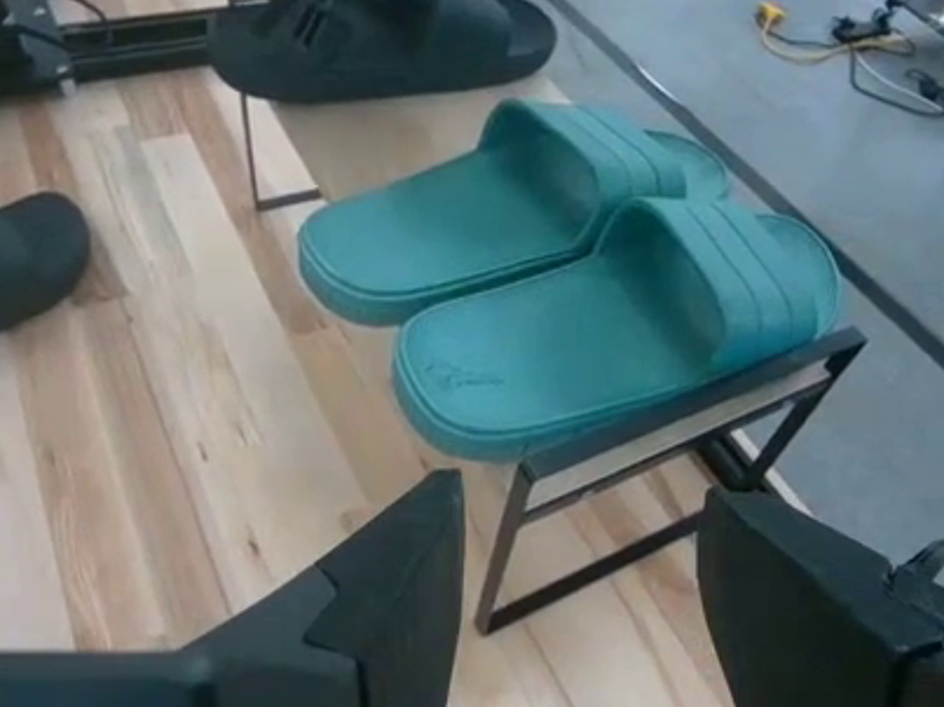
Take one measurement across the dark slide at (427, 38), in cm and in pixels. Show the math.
Actual span ≈ 23.7 cm
Edges: (211, 46), (555, 34)
Span in pixels = √((555 - 211)² + (46 - 34)²) = 344 px
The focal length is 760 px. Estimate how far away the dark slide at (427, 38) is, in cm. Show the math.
Depth = focal length · actual span / span in pixels = 760 · 23.7 / 344 = 52.4 cm
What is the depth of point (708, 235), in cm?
36.6
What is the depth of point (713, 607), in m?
0.097
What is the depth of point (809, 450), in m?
1.654
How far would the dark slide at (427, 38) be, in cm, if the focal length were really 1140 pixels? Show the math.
Depth = focal length · actual span / span in pixels = 1140 · 23.7 / 344 = 78.5 cm
